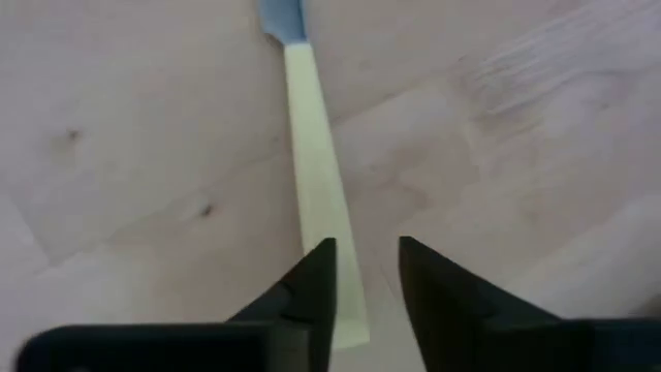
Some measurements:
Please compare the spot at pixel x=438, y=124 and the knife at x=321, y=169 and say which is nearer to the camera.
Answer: That's the knife at x=321, y=169.
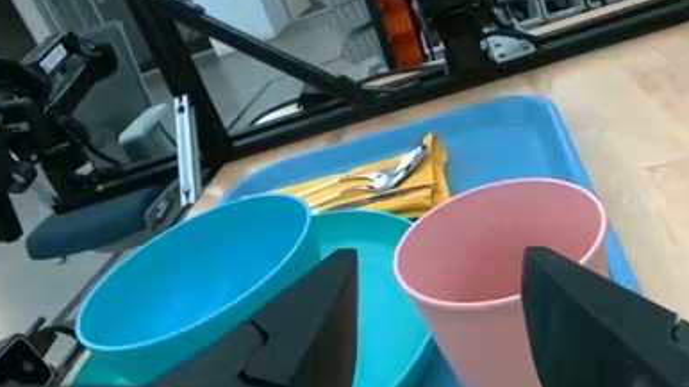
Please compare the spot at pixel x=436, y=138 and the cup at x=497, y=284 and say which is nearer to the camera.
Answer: That's the cup at x=497, y=284.
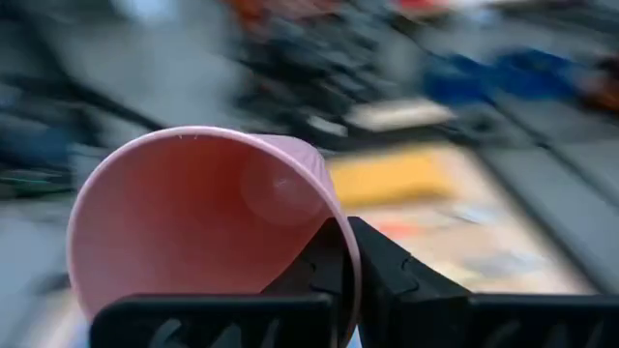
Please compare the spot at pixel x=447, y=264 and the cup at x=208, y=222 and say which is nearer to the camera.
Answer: That's the cup at x=208, y=222.
